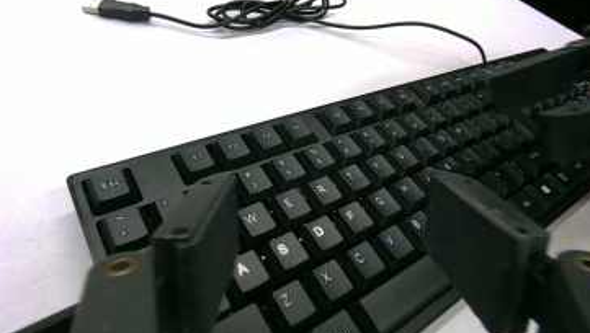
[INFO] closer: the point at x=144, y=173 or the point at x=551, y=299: point at x=551, y=299
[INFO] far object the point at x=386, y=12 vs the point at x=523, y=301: point at x=386, y=12
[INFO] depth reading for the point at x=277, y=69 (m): 0.26
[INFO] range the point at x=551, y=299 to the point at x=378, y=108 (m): 0.17
